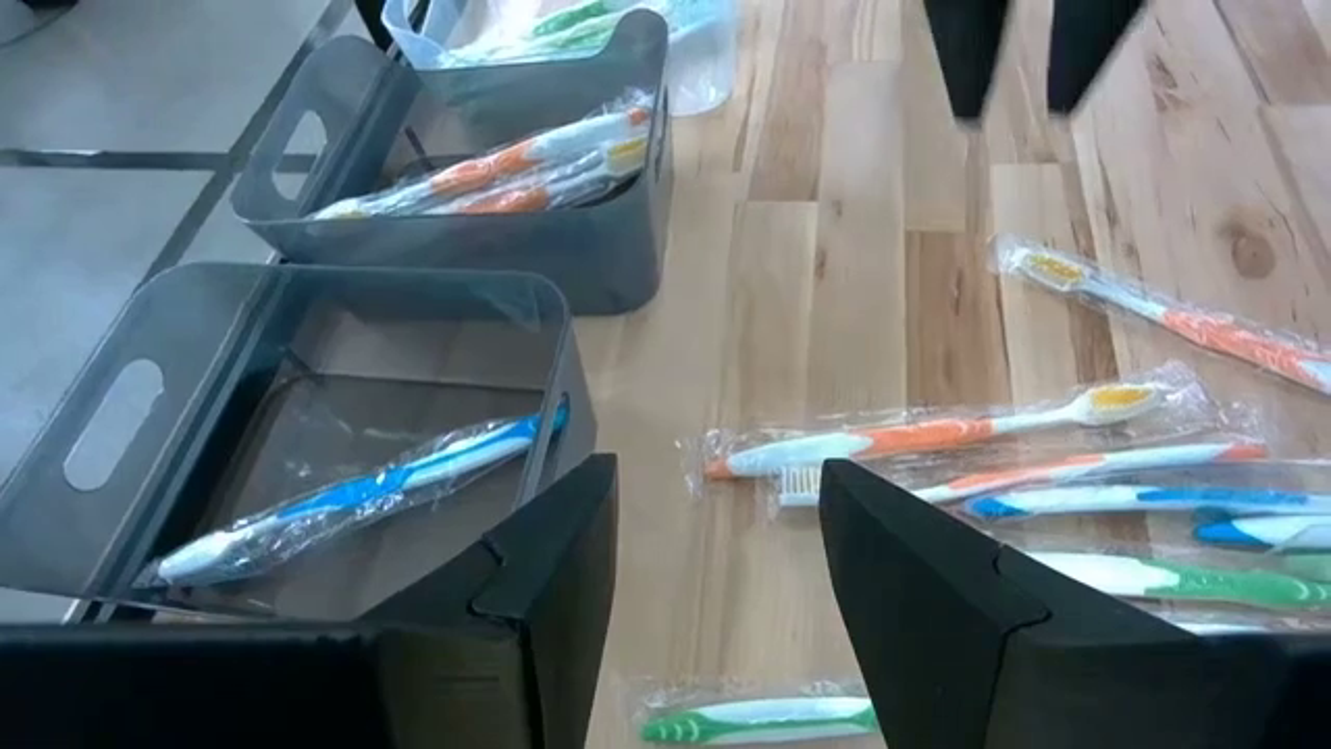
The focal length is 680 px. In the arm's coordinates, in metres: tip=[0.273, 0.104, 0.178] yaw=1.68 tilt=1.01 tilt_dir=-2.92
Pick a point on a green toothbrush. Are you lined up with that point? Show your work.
Green toothbrush: at (793, 718)
Where the gripper would land, going straight down: (783, 709)
Gap right in the image ≈ 0.003 m
Gap up in the image ≈ -0.002 m
Image right, in the arm's axes = (cos(yaw), sin(yaw)) = (cos(1.68), sin(1.68)) = (-0.109, 0.994)
Image up, in the arm's axes = (-sin(yaw), cos(yaw)) = (-0.994, -0.109)
Move = gap right · image right + gap up · image up = 0.003 · (-0.109, 0.994) + (-0.002) · (-0.994, -0.109) = (0.002, 0.003) m
New position = tip + move = (0.273, 0.104) + (0.002, 0.003) = (0.275, 0.107) m
Distance to move = √(0.002² + 0.003²) = 0.004 m
Lined up (within 0.02 m)? 0.004 < 0.02, so yes
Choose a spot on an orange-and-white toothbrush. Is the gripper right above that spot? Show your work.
Orange-and-white toothbrush: at (1107, 404)
Where the gripper would land, going straight down: (783, 709)
Gap right in the image ≈ 0.141 m
Gap up in the image ≈ 0.106 m
Image right, in the arm's axes = (cos(yaw), sin(yaw)) = (cos(1.68), sin(1.68)) = (-0.109, 0.994)
Image up, in the arm's axes = (-sin(yaw), cos(yaw)) = (-0.994, -0.109)
Move = gap right · image right + gap up · image up = 0.141 · (-0.109, 0.994) + 0.106 · (-0.994, -0.109) = (-0.121, 0.129) m
New position = tip + move = (0.273, 0.104) + (-0.121, 0.129) = (0.152, 0.233) m
Distance to move = √((-0.121)² + 0.129²) = 0.177 m
Lined up (within 0.02 m)? 0.177 ≥ 0.02, so no
